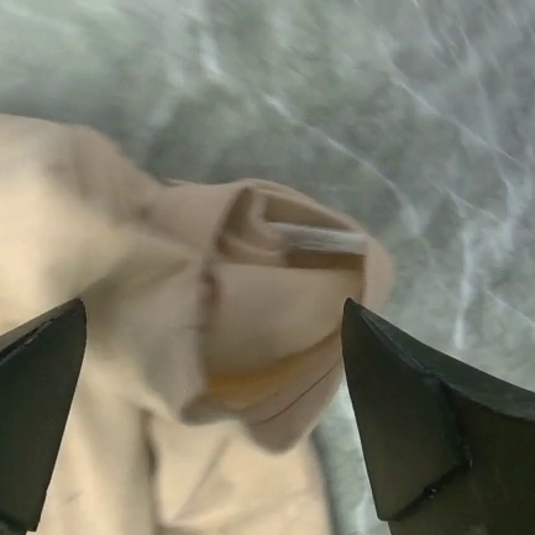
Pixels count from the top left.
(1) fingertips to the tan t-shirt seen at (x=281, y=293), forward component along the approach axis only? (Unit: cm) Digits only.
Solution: 1.9
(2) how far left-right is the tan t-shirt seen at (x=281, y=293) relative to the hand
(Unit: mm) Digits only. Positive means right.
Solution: +24
